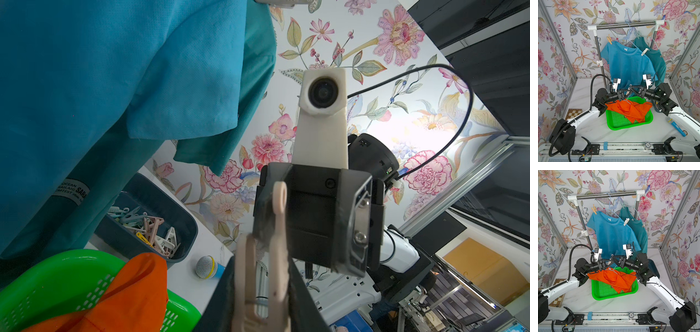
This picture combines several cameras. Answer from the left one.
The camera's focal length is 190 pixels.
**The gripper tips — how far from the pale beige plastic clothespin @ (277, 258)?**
3.0 cm from the fingertips.

